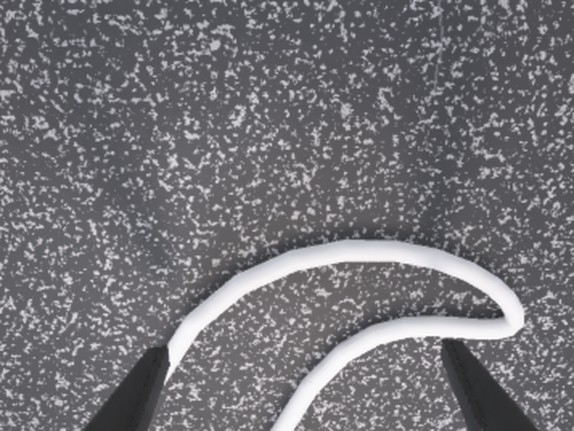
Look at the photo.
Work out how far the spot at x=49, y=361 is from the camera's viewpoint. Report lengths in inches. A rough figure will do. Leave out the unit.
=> 7
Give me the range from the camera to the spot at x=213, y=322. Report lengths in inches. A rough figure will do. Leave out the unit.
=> 7
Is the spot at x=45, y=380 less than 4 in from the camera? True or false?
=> False
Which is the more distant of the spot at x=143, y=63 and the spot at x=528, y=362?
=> spot at x=528, y=362
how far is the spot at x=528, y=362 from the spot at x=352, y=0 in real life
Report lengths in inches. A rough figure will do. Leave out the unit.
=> 6
